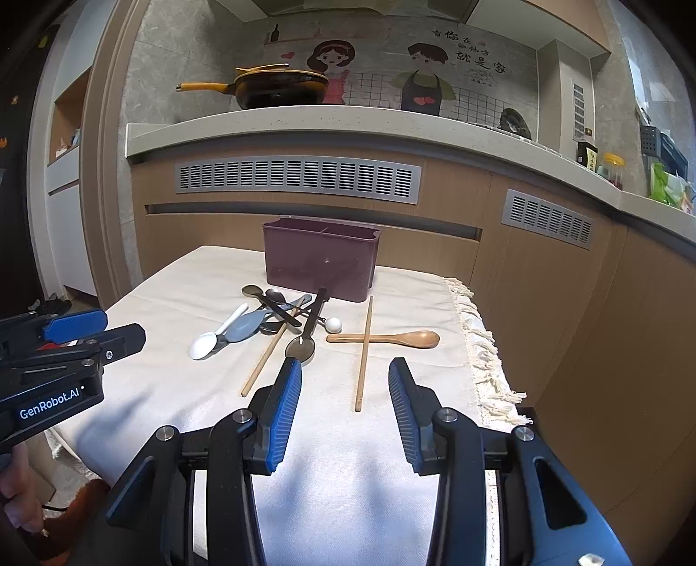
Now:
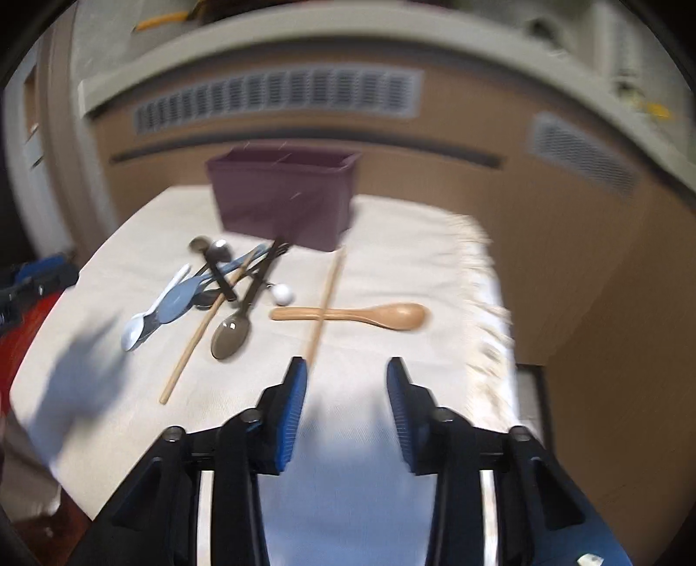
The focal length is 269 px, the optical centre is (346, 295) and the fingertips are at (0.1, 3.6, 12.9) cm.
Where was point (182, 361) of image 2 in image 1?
[259, 367]
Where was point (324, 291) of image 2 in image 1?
[365, 324]
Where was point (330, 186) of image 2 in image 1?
[364, 252]
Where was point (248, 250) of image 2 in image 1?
[296, 297]
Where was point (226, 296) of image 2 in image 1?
[291, 324]
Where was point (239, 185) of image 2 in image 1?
[290, 245]
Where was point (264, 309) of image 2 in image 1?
[320, 335]
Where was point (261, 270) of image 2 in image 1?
[314, 309]
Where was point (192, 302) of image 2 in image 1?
[258, 329]
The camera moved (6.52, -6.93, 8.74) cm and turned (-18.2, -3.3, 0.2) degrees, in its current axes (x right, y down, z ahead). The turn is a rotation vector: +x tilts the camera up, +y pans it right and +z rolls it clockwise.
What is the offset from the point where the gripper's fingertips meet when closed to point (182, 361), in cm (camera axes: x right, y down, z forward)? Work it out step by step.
Same point in image 1: (259, 367)
Lens distortion: too large to triangulate
Depth ≈ 19.9 cm
Right of the camera ≈ -14.4 cm
Down from the camera ≈ 5.8 cm
From the fingertips = (right, down, depth) − fingertips = (-14.4, 5.8, 19.9) − (0.1, 3.6, 12.9) = (-14.5, 2.2, 7.0) cm
Between the fingers? no
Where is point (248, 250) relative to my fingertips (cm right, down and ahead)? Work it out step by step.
Same point in image 1: (296, 297)
Lens distortion: too large to triangulate
Depth ≈ 31.4 cm
Right of the camera ≈ -12.2 cm
Down from the camera ≈ -5.6 cm
From the fingertips = (right, down, depth) − fingertips = (-12.2, -5.6, 31.4) − (0.1, 3.6, 12.9) = (-12.3, -9.2, 18.5) cm
Between the fingers? no
